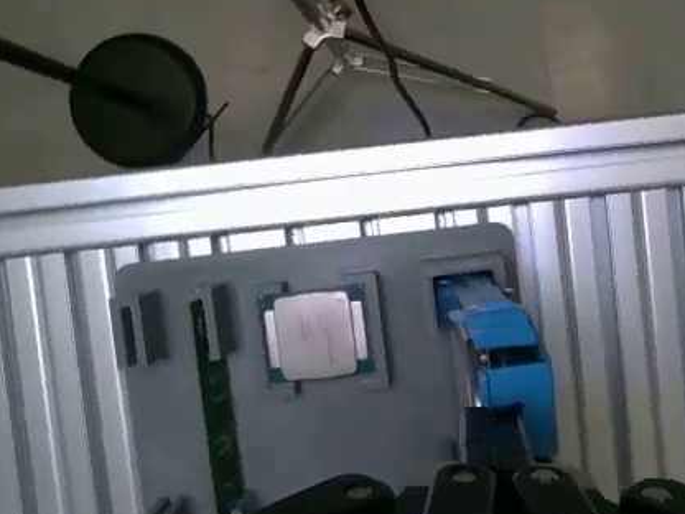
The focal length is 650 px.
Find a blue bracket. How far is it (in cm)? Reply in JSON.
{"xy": [496, 328], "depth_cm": 19.9}
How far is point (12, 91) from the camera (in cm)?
111.8
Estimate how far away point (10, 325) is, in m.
0.343
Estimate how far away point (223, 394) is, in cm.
33.0
